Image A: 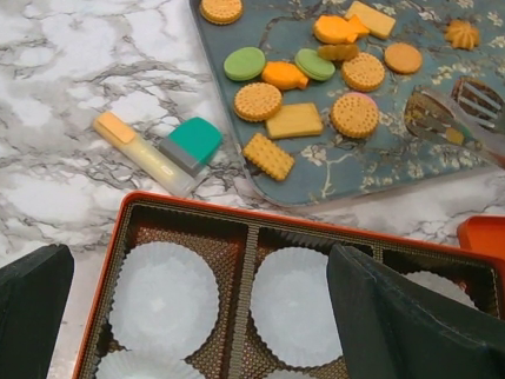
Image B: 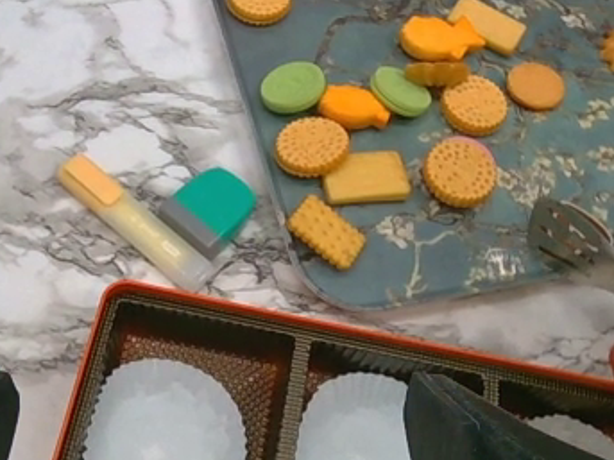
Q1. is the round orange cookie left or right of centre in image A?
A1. right

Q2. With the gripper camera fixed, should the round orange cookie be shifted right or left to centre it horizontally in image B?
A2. left

